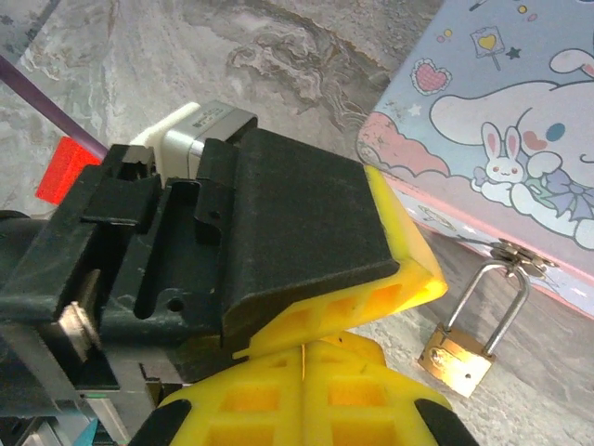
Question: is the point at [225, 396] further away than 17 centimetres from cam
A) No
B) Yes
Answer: A

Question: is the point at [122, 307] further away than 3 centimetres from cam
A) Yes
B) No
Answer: A

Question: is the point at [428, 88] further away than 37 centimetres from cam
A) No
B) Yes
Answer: A

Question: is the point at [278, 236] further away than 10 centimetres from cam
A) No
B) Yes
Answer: A

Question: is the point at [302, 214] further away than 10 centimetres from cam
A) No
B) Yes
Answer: A

